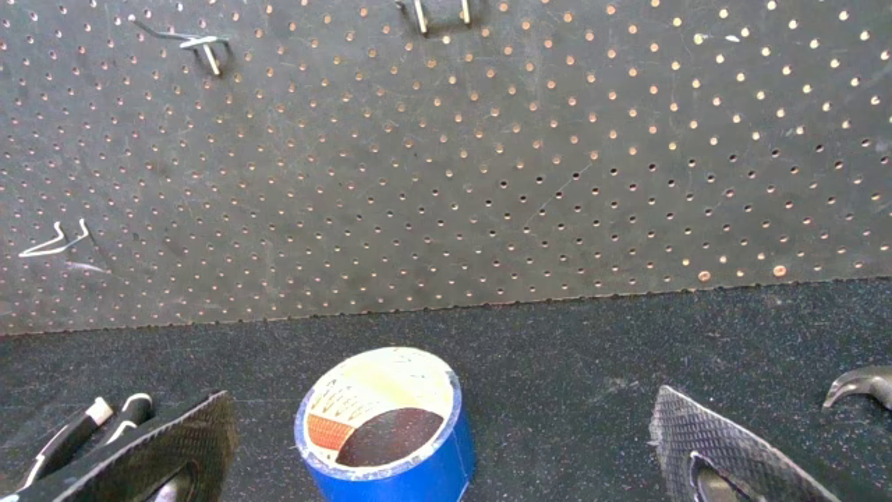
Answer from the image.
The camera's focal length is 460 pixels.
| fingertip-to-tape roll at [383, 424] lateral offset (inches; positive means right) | -1.6 |
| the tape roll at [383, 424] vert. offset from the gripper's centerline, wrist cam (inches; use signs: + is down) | 6.3 |
